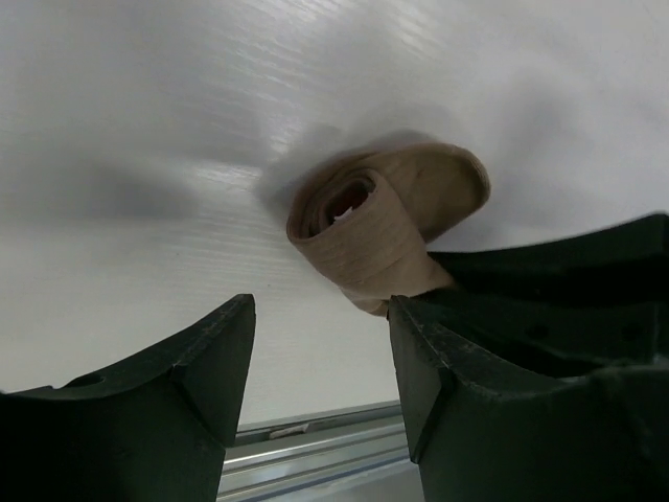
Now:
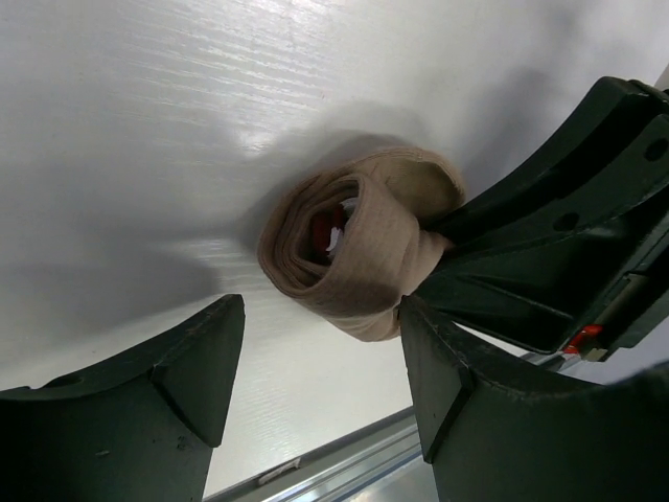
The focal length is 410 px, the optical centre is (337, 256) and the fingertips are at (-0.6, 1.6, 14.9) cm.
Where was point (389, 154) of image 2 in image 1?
[421, 149]
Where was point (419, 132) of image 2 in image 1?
[455, 130]
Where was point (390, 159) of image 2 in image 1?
[422, 154]
